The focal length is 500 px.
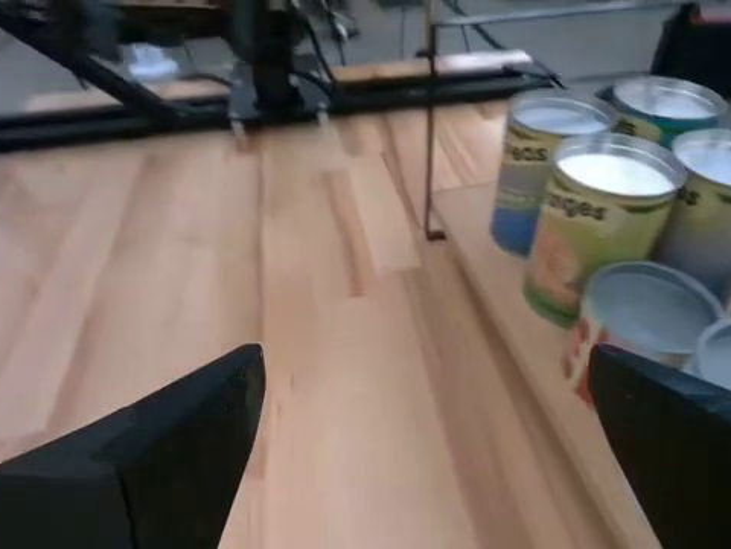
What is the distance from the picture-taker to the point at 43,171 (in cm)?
56.6

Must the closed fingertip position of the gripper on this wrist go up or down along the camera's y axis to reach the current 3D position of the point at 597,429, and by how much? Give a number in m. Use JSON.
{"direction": "down", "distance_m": 0.062}

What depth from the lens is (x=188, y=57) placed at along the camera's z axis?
826mm

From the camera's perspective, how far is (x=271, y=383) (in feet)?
1.11

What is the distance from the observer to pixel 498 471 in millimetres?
284

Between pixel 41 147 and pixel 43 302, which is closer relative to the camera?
pixel 43 302

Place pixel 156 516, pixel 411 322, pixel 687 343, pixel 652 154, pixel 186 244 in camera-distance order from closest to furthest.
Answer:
pixel 156 516
pixel 687 343
pixel 652 154
pixel 411 322
pixel 186 244

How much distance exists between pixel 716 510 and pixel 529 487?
0.744 ft

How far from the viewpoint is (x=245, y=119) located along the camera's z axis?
23.80 inches

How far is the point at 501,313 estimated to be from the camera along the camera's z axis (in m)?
0.32

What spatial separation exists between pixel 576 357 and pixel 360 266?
0.678 feet

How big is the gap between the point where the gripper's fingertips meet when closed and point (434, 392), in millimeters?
227

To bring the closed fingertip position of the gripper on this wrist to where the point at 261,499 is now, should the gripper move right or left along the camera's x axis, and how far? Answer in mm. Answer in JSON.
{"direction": "left", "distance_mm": 74}

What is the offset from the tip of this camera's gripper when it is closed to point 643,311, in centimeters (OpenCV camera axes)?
(12.4, 0.0, 13.2)

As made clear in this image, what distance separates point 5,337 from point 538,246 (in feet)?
1.28

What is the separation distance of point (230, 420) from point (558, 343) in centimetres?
25.3

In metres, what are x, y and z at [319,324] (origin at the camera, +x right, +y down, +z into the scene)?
(-0.035, 0.037, 0.376)

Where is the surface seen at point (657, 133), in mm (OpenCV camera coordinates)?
(190, -91, 311)

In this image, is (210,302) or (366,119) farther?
(366,119)

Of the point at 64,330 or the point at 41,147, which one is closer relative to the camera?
the point at 64,330

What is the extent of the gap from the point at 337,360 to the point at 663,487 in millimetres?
278

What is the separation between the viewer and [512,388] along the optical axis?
0.33 meters

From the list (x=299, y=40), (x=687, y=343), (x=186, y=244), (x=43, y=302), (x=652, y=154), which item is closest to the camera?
(x=687, y=343)

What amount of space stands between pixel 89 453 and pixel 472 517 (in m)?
0.25

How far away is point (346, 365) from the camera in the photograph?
347 mm

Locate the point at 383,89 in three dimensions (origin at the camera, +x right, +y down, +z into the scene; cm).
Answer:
(2.4, -24.8, 66.4)

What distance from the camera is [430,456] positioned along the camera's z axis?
29.3 cm
